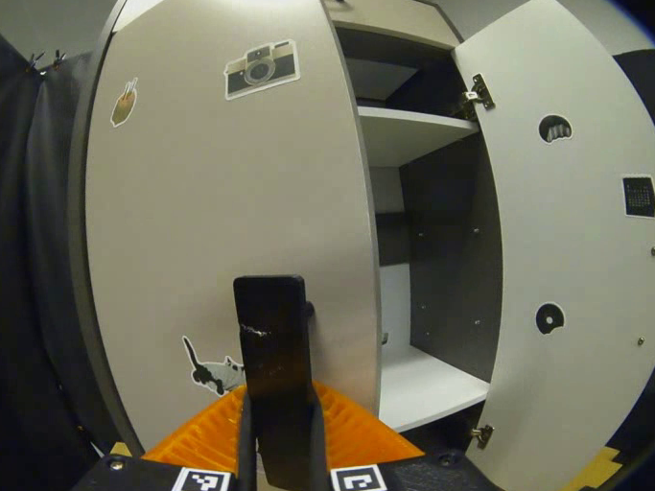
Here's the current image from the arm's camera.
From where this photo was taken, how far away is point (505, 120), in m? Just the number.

0.137

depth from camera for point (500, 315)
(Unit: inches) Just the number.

6.5

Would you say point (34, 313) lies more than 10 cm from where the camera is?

Yes.

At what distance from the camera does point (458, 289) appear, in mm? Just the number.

209

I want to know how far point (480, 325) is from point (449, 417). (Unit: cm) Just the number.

9.3

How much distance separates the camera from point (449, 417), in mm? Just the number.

195

